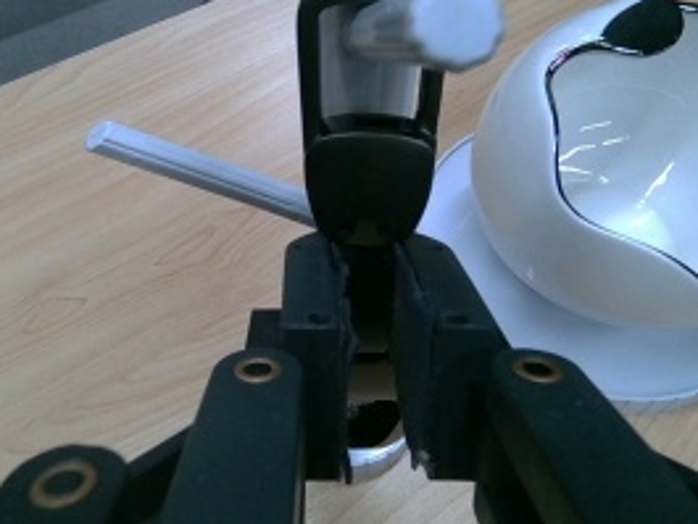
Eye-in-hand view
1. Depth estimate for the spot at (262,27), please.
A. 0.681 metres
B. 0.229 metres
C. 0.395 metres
C.
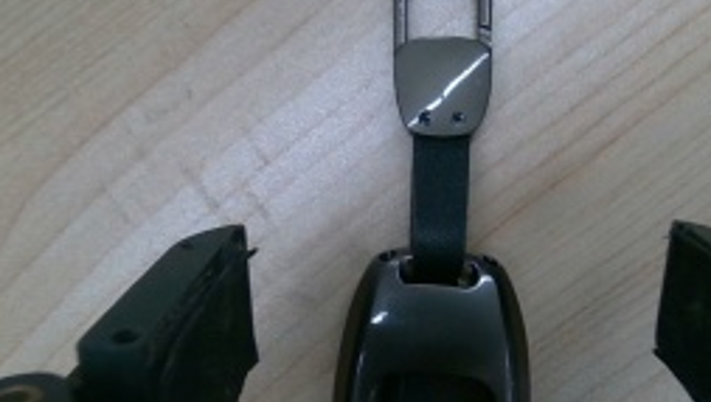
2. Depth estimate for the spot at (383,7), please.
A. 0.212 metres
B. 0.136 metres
B.
